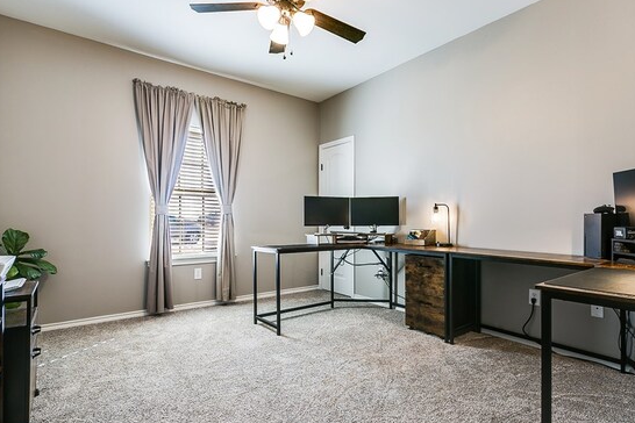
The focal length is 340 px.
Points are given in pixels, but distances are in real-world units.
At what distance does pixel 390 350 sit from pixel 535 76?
8.35 feet

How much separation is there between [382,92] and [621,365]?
11.3ft

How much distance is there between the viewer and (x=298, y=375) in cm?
227

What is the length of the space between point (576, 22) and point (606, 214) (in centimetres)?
151

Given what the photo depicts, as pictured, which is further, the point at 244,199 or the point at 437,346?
the point at 244,199

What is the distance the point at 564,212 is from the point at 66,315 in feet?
14.8

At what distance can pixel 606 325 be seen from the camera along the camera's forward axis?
239 centimetres

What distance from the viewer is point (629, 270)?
5.92 ft

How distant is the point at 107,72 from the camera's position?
3.63 m

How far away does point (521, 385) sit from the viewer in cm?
208

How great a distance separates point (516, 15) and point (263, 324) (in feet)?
11.9

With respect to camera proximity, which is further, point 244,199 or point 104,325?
point 244,199

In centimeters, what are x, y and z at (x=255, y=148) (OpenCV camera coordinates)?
(-82, -84, 461)

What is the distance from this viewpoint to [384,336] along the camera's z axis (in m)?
3.01

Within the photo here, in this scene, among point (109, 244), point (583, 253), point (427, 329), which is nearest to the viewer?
point (583, 253)

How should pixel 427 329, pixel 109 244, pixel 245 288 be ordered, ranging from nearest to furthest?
pixel 427 329 < pixel 109 244 < pixel 245 288

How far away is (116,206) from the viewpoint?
12.0ft

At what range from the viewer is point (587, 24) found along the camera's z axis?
2.54 meters

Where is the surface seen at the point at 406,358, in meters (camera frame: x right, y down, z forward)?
(0.66, 1.09, 2.52)

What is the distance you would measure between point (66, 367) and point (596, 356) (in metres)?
3.78

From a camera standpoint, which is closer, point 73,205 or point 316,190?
point 73,205

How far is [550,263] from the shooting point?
7.04ft

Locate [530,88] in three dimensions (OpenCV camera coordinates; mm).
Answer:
(1790, -1027, 2868)
